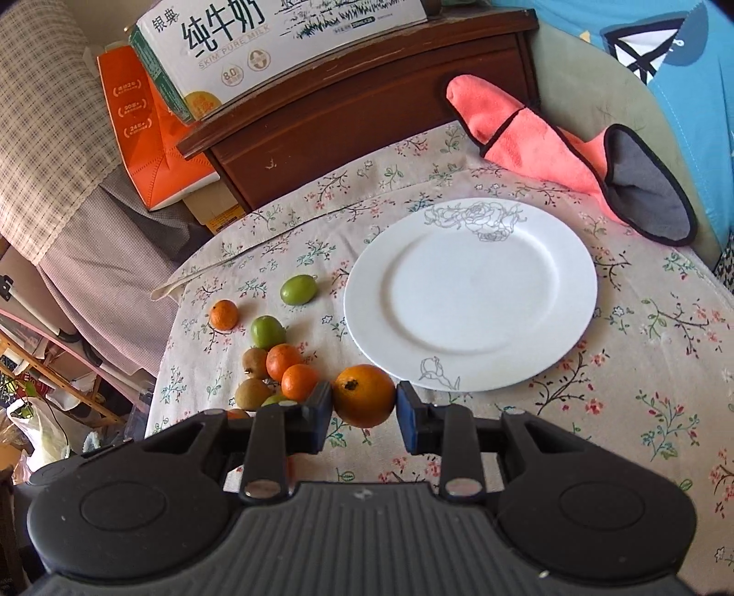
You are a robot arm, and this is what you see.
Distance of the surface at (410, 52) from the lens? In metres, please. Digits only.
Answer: 0.320
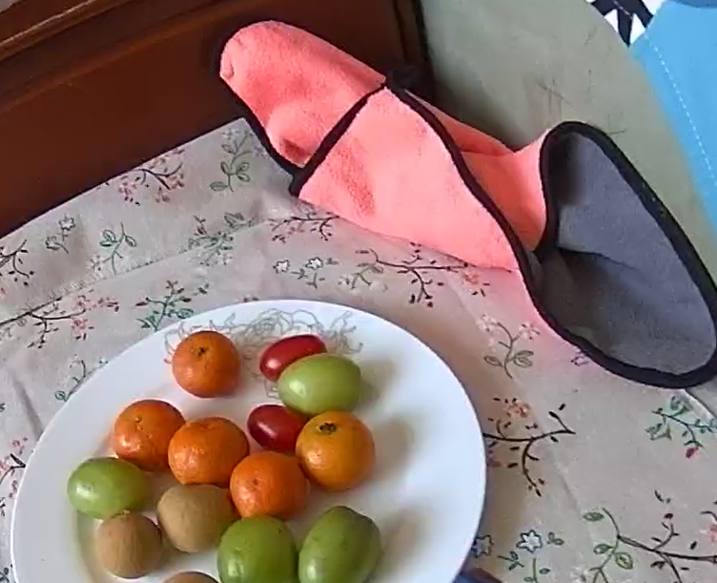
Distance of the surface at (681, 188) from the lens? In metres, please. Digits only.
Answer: 0.297
